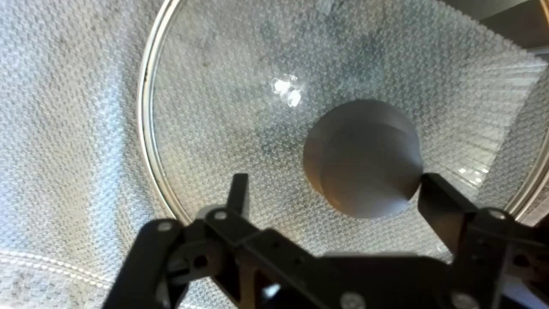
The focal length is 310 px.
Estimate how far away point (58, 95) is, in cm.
19.7
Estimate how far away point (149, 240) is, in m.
0.099
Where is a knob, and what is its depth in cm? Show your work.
Pixel: (362, 161)
Edges: (351, 101), (372, 218)
Apparent span = sqrt((372 - 351)^2 + (218 - 101)^2) = 119 px
Actual span ≈ 6.1 cm
Distance = focal length * actual span / apparent span = 310 * 6.1 / 119 = 15.9 cm
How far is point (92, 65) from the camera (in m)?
0.187
